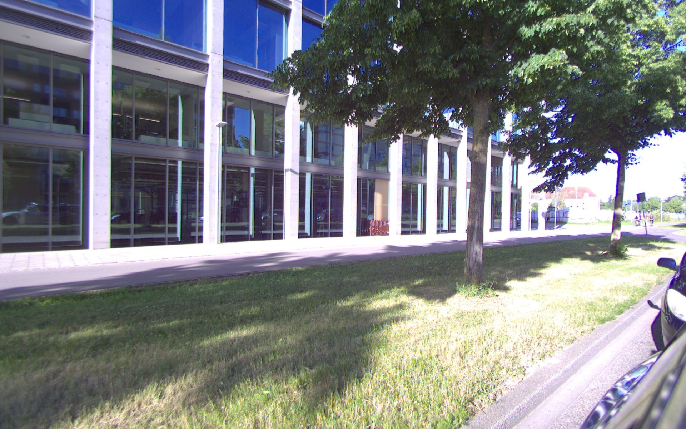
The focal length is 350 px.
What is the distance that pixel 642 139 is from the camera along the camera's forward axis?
12.6 meters

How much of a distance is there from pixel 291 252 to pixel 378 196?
12.2m

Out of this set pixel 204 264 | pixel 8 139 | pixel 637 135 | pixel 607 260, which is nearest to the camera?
pixel 204 264

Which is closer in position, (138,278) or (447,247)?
(138,278)

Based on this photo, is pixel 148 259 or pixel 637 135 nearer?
pixel 148 259

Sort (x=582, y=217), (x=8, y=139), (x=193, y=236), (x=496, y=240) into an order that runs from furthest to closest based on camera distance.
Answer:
1. (x=582, y=217)
2. (x=496, y=240)
3. (x=193, y=236)
4. (x=8, y=139)

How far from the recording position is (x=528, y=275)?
808 cm

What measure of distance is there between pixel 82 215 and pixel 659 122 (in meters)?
21.2

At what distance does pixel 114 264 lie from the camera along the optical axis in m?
8.95

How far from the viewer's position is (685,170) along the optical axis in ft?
129

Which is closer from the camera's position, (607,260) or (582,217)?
(607,260)

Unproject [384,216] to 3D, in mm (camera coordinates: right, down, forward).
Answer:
(3070, 389, 23397)

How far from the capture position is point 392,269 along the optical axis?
880 centimetres

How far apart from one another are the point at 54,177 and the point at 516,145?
17.1 metres

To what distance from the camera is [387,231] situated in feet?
75.2

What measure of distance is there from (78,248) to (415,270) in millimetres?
12011

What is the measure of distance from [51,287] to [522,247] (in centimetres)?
1556

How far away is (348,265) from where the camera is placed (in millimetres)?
9913

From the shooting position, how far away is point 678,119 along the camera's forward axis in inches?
457

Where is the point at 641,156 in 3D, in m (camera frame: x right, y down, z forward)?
(11.05, -1.89, 12.91)

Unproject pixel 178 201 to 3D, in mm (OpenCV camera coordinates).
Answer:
(-7605, -433, 16861)

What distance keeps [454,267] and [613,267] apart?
13.2 ft

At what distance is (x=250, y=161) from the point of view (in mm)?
16962
